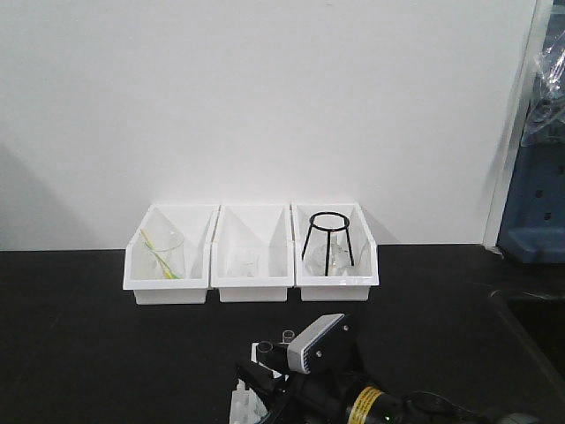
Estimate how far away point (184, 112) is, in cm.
89.6
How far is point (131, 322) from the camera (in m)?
0.80
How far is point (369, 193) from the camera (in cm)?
98.4
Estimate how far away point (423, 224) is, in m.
1.03
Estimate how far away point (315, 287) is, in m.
0.82
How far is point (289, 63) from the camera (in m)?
0.86
